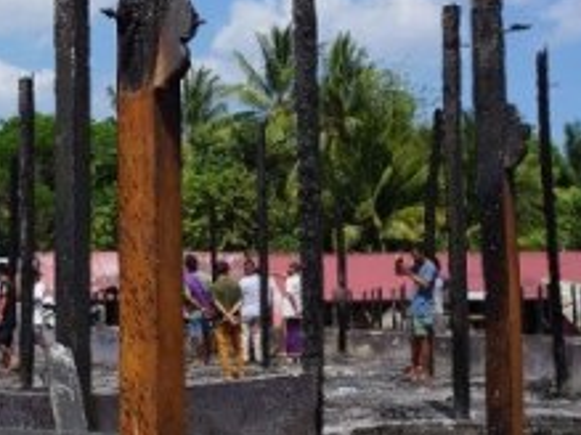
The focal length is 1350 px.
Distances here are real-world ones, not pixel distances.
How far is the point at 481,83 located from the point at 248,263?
12275 millimetres

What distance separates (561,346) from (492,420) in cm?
785

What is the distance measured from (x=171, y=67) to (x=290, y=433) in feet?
16.7

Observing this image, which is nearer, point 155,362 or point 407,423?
point 155,362

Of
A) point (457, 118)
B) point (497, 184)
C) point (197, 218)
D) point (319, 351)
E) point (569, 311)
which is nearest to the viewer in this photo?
point (497, 184)

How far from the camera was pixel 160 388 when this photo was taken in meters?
4.87

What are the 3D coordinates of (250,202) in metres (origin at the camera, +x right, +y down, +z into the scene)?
(-1.18, -0.43, 39.82)

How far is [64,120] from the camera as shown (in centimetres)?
875

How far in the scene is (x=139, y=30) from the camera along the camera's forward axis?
16.5 feet

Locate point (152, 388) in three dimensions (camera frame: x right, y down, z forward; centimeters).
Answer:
(-50, 62, 486)

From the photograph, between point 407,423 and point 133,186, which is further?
point 407,423

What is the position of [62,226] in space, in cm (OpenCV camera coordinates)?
(-146, 6, 858)

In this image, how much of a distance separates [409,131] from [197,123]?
30.5ft

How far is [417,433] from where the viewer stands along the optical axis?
10295mm

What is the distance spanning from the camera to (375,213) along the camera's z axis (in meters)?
40.3

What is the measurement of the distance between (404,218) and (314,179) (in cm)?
3014

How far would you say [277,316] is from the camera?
22501 millimetres

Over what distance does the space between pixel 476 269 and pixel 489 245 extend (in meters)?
27.3

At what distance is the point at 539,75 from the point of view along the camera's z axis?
53.4 ft

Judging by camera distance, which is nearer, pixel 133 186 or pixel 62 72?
pixel 133 186

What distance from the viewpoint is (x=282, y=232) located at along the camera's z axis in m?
42.0

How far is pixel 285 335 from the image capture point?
2260 cm

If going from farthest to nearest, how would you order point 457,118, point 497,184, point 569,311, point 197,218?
1. point 197,218
2. point 569,311
3. point 457,118
4. point 497,184
